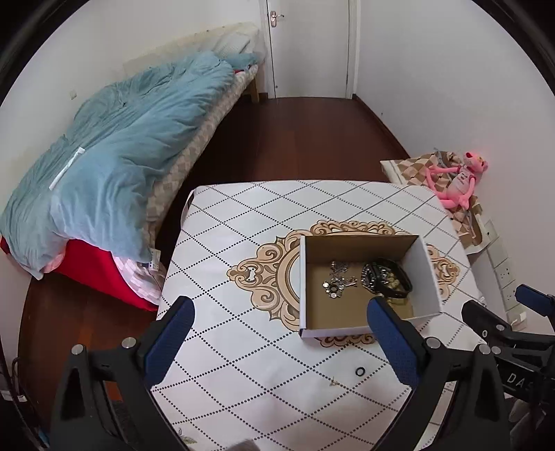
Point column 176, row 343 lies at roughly 86 mm from the camera.
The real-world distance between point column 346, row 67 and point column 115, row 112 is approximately 2128 mm.
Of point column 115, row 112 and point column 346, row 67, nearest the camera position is point column 115, row 112.
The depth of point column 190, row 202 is 431 mm.
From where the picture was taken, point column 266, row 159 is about 1260 mm away.
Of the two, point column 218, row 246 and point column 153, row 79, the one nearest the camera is point column 218, row 246.
